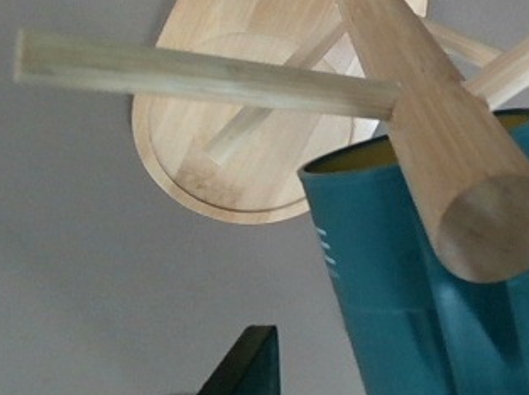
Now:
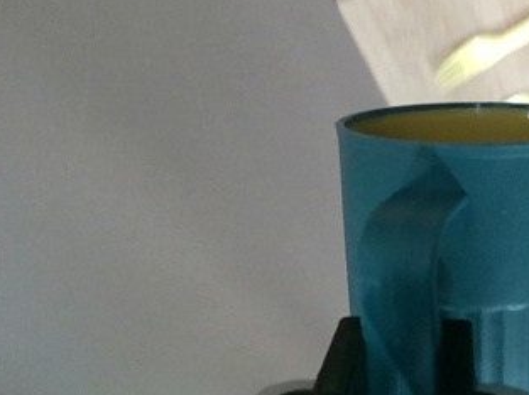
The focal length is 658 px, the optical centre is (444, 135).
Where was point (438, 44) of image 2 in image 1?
hidden
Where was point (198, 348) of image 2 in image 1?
out of view
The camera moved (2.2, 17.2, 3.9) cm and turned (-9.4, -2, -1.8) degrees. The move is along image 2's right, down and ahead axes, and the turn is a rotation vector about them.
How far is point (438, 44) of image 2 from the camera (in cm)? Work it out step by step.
Same point in image 1: hidden, so can't triangulate
Depth ≈ 49.9 cm
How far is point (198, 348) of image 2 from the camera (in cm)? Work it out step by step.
Same point in image 1: out of view, so can't triangulate
Depth ≈ 65.8 cm
